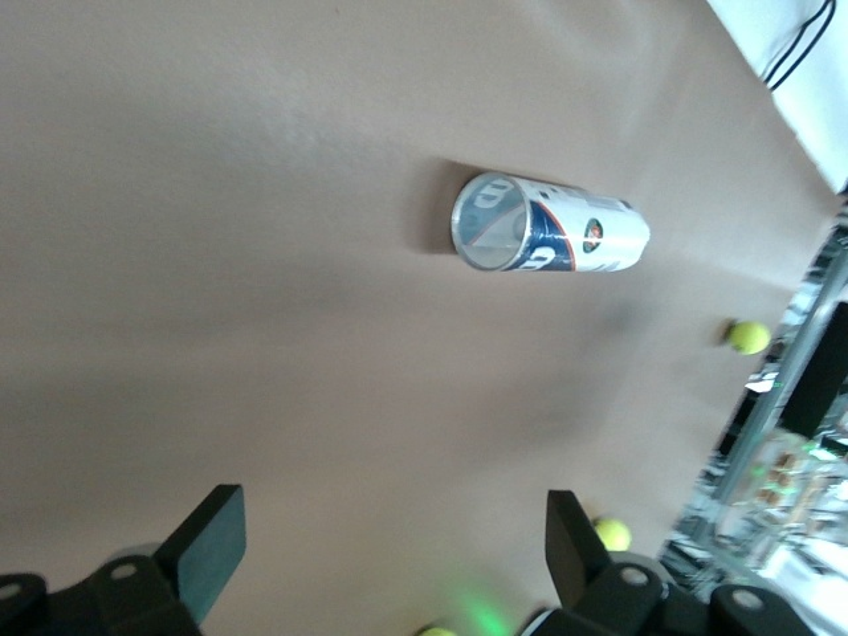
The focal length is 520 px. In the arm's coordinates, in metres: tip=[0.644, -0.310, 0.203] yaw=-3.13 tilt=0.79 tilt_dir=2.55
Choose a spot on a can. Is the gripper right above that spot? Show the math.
Can: pixel (549, 225)
Where the gripper would land: (185, 300)
Gap right in the picture ~ 0.251 m
Gap up in the picture ~ 0.009 m
Picture right, in the arm's axes = (cos(yaw), sin(yaw)) = (cos(-3.13), sin(-3.13)) = (-1.000, -0.012)
Picture up, in the arm's axes = (-sin(yaw), cos(yaw)) = (0.012, -1.000)
Move = gap right * picture right + gap up * picture up = 0.251 * (-1.000, -0.012) + 0.009 * (0.012, -1.000) = (-0.251, -0.012) m
Target = tip + move = (0.644, -0.310) + (-0.251, -0.012) = (0.393, -0.322) m
Distance to move = sqrt((-0.251)**2 + (-0.012)**2) = 0.251 m
Lined up (within 0.02 m)? 0.251 >= 0.02, so no
